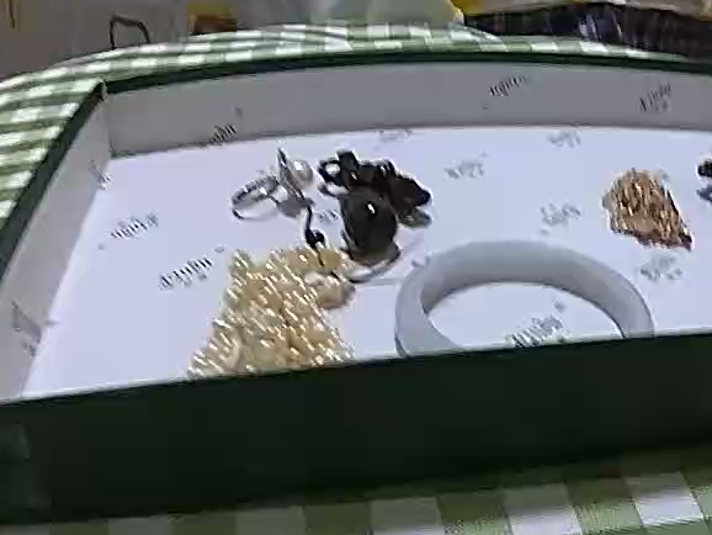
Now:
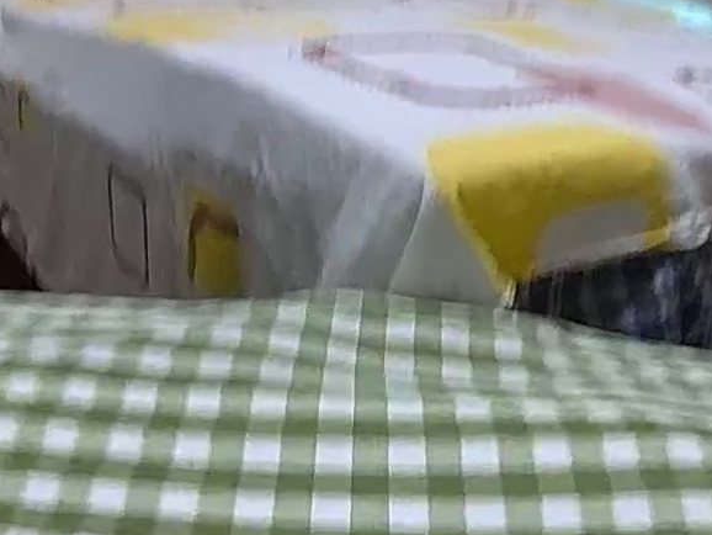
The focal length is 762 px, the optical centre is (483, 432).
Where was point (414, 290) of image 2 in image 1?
[385, 16]
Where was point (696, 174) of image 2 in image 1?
out of view
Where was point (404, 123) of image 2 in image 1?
out of view
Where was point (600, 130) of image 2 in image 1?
out of view
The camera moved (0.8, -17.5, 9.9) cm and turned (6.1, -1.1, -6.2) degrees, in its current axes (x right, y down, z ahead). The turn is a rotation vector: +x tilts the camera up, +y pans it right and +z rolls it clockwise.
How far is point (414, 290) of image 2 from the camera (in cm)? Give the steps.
Same point in image 1: (385, 16)
Lens distortion: too large to triangulate
Depth by eye ≈ 42.7 cm
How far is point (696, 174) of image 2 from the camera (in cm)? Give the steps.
Same point in image 1: out of view, so can't triangulate
Depth by eye ≈ 56.6 cm
